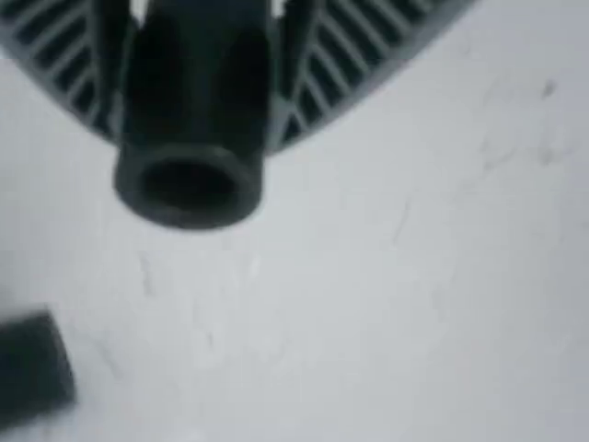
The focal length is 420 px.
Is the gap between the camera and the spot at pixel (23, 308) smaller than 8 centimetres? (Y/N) N
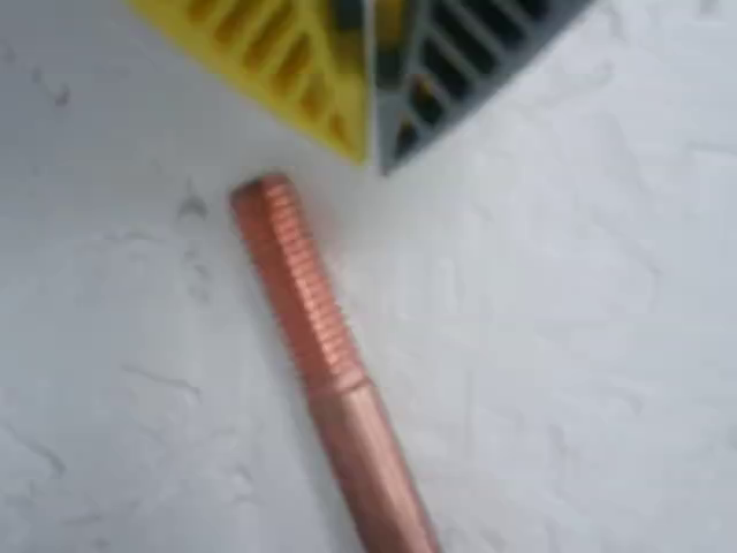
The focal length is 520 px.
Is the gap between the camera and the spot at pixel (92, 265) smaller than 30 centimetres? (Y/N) Y
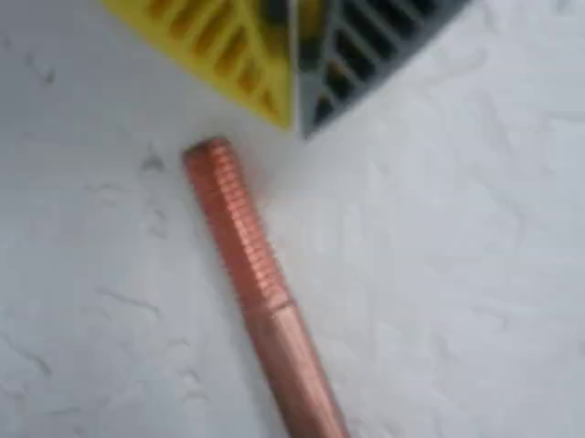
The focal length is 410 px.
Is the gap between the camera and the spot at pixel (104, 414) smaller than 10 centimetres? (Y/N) N
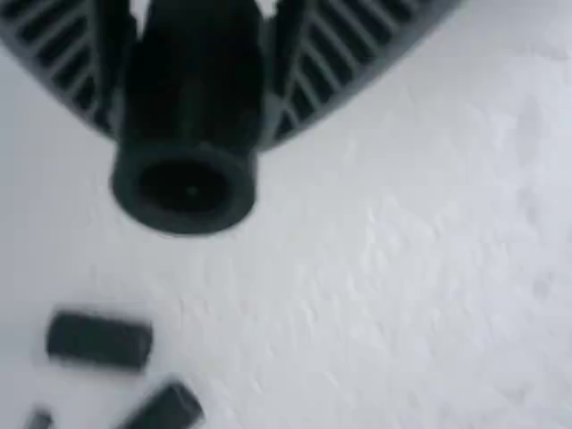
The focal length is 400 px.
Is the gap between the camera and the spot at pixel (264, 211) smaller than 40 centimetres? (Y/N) Y
